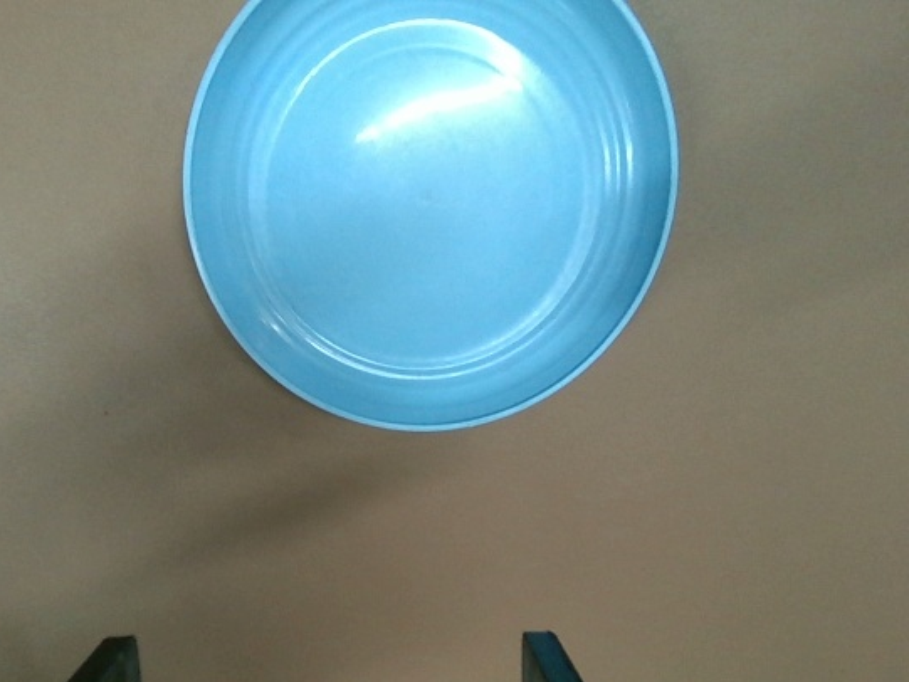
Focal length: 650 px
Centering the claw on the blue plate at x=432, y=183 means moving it 37 millimetres right and 141 millimetres up.
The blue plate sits 278 millimetres from the camera.
